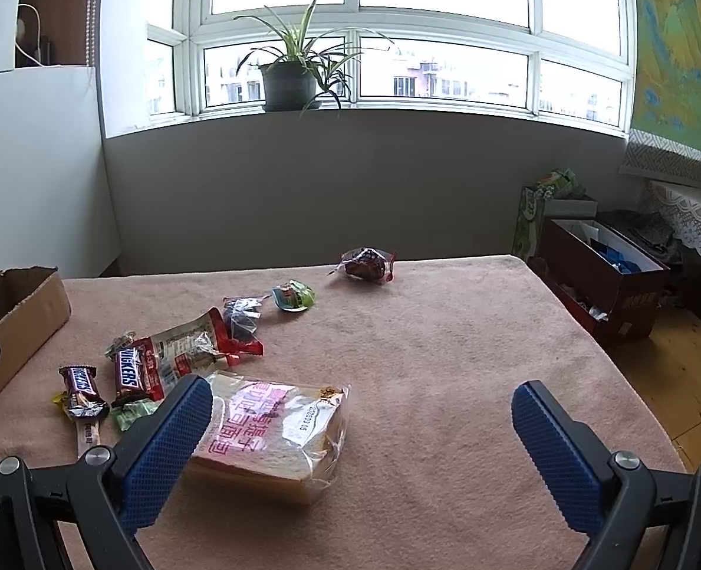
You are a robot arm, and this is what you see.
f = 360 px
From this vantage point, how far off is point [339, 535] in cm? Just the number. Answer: 17.4
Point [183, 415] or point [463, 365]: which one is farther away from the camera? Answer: point [463, 365]
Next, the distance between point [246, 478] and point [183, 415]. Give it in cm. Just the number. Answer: 11.7
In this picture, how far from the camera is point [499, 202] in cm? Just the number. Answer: 90.7
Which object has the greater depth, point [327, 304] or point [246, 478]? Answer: point [327, 304]
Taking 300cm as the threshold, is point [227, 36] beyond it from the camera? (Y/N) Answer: N
